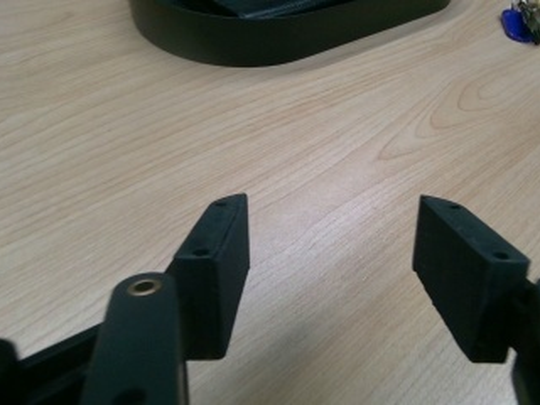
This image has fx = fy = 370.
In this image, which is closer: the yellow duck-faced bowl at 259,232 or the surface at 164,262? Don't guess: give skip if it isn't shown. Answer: skip
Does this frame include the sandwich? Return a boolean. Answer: False
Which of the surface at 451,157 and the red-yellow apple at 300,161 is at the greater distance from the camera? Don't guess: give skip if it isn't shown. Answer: skip
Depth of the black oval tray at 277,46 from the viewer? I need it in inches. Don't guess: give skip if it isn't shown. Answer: About 9 inches.
